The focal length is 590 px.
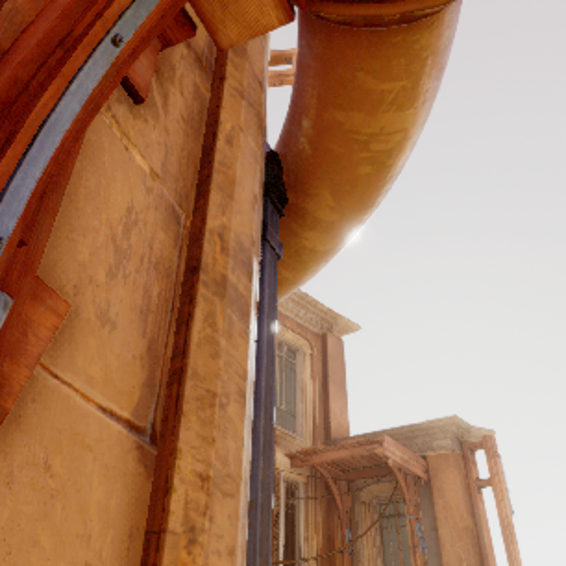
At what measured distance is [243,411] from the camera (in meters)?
1.62

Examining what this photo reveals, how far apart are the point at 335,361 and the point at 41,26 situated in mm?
18240

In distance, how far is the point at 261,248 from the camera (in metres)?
2.24

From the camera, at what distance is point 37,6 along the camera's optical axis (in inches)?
45.4

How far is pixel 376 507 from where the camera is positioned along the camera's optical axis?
16910 mm

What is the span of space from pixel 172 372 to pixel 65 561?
513 millimetres

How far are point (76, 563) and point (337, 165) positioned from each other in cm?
161

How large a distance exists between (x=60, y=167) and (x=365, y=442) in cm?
1481

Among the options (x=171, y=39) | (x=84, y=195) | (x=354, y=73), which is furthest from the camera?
(x=354, y=73)

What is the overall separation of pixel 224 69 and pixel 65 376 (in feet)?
4.62

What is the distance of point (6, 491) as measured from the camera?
973mm

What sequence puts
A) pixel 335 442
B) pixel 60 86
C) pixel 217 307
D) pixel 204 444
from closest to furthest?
pixel 60 86
pixel 204 444
pixel 217 307
pixel 335 442

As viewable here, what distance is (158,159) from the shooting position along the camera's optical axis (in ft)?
5.48

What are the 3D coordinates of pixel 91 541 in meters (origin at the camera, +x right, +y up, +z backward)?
(-0.37, -0.48, -1.15)

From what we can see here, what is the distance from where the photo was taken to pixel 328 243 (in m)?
2.67

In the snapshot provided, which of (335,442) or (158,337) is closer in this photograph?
(158,337)

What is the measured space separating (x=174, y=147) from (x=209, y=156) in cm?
16

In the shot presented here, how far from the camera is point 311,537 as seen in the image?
627 inches

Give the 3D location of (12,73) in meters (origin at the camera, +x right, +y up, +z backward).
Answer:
(-0.47, 0.37, -0.93)

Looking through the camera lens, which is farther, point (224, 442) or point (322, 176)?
point (322, 176)

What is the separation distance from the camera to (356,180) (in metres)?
2.33

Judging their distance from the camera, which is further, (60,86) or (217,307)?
(217,307)

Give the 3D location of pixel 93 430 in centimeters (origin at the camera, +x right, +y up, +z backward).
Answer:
(-39, -29, -121)
